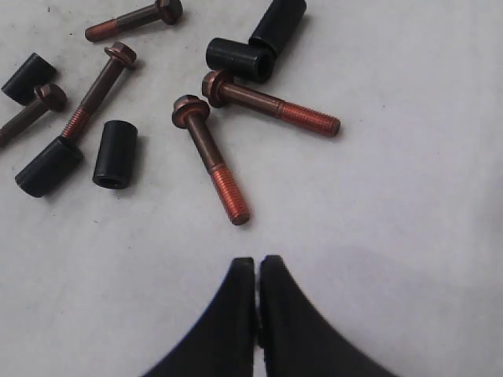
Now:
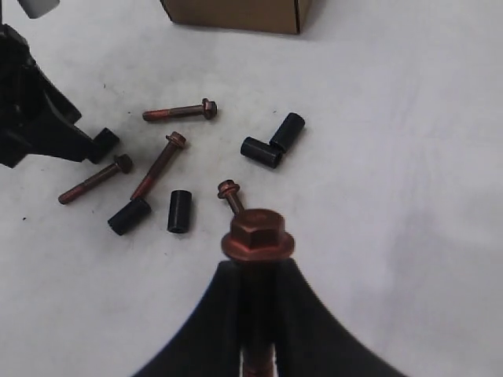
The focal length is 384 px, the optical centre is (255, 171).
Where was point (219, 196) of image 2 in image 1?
[176, 124]
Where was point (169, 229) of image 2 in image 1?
[96, 180]
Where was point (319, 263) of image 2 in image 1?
[340, 222]
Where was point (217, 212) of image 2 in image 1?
[175, 153]
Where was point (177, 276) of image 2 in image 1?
[107, 255]
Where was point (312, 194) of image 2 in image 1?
[326, 107]
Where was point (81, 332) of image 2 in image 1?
out of view
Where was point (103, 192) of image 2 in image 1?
[28, 140]
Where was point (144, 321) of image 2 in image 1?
[54, 328]
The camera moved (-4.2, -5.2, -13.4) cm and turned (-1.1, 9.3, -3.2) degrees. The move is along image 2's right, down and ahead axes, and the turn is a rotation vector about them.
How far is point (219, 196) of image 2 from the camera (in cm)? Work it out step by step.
Match in image 1: (176, 124)
Lens distortion: small
With the camera's turn undone = (176, 124) rotated by (1.1, -9.3, 3.2) degrees = (111, 108)
Disparity in x = 111 - 219 = -108 px
Pixels from centre = 111 - 255 = -144 px
Depth = (focal length × move right - pixels from centre × move ahead) / disparity = (384 × (-4.2) - (-144) × (-13.4)) / (-108) = (-1612.8 - 1929.6) / (-108) = -3542.4 / (-108) = 32.8 cm
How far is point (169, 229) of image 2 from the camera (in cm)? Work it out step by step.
Match in image 1: (96, 180)
Lens distortion: small
With the camera's turn undone = (96, 180) rotated by (1.1, -9.3, 3.2) degrees = (17, 162)
Disparity in x = 17 - 169 = -152 px
Pixels from centre = 17 - 255 = -238 px
Depth = (focal length × move right - pixels from centre × move ahead) / disparity = (384 × (-4.2) - (-238) × (-13.4)) / (-152) = (-1612.8 - 3189.2) / (-152) = -4802 / (-152) = 31.6 cm
